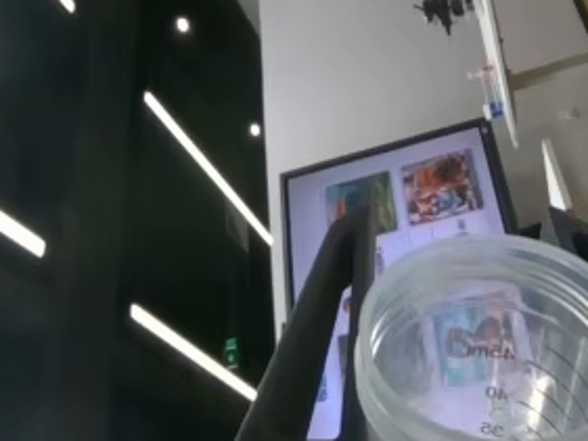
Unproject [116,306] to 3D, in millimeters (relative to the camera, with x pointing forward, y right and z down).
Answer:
(4334, -1062, 532)

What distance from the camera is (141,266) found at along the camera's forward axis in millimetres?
4613

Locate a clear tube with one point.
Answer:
(492, 398)

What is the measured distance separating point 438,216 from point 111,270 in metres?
2.174

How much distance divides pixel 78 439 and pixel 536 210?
279.9 centimetres

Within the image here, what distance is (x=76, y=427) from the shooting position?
3870mm

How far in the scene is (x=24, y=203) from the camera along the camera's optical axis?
4.098m

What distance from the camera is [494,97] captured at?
9.779ft

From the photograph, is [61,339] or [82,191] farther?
[82,191]

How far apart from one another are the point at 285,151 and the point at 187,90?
5.185ft

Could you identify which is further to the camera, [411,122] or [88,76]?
[88,76]

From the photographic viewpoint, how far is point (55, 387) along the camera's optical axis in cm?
384.7

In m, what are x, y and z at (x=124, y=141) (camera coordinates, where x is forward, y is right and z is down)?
(4.862, -1.117, -0.531)

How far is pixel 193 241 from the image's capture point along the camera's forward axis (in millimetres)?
5061

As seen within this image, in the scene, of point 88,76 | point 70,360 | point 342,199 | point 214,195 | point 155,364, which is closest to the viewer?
point 342,199

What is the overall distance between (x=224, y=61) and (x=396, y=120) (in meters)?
2.367

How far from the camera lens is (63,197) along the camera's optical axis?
432.9 cm

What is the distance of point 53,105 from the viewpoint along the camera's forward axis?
4505 mm
